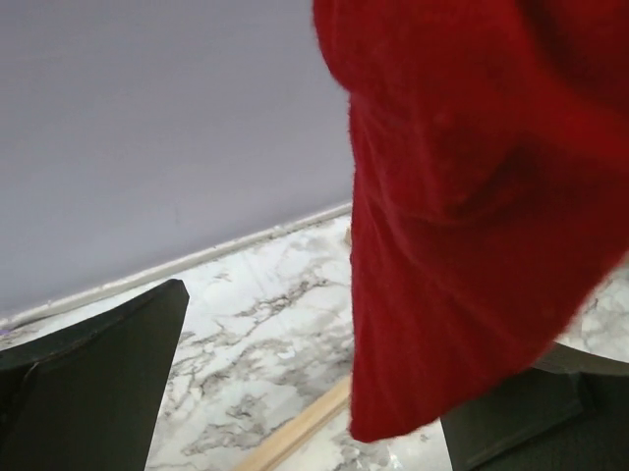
Find which of the spot at pixel (4, 117) and the spot at pixel (299, 43) lies farther from the camera. Reply in plain English.
Looks like the spot at pixel (299, 43).
the depth at the spot at pixel (142, 109) in metres? Reply in plain English.
0.273 metres, roughly.
Distance, the spot at pixel (25, 359) to the spot at pixel (130, 287) in metres? Reply in plain English.
That's roughly 0.336 metres.
Checking: how far is the spot at pixel (130, 287) from my camera right now in metres? Reply in plain English.
It's 0.383 metres away.
